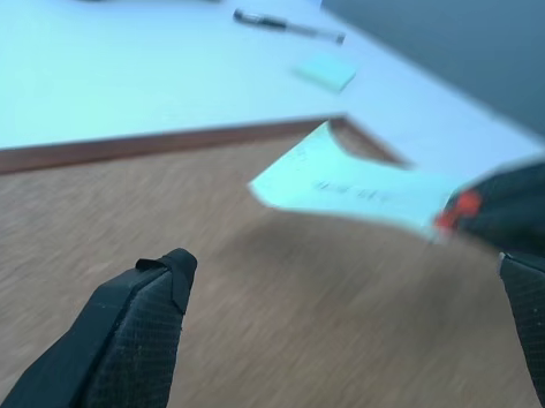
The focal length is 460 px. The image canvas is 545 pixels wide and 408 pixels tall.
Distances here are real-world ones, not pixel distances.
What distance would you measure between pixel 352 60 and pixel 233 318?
464mm

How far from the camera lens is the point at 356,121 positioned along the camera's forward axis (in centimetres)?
42.2

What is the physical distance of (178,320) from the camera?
98mm

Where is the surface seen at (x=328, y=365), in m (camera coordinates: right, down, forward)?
(0.023, 0.067, 0.182)

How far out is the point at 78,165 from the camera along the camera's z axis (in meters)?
0.24

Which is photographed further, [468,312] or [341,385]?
[468,312]

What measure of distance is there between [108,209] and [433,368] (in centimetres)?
16.9

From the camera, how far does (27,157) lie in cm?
23.7

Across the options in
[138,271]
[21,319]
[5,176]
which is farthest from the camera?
[5,176]

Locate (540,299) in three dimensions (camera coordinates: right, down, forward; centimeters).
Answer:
(5.1, 1.8, 8.1)

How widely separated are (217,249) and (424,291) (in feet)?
0.37

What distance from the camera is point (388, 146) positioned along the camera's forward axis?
39.8 cm

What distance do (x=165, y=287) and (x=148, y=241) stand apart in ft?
0.42

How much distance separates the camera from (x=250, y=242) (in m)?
0.23

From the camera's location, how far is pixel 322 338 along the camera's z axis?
0.633 feet

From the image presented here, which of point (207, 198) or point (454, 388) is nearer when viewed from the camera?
point (454, 388)

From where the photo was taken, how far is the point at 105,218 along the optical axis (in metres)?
0.22

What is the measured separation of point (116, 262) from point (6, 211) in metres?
0.05

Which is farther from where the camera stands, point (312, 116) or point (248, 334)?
point (312, 116)

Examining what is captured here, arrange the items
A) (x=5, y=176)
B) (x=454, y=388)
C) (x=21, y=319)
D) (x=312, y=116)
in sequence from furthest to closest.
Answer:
(x=312, y=116) > (x=5, y=176) > (x=454, y=388) > (x=21, y=319)

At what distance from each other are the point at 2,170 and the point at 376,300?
19.0 centimetres

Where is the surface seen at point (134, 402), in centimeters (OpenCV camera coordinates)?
(-2.2, 3.2, 7.3)

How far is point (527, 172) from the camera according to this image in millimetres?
138
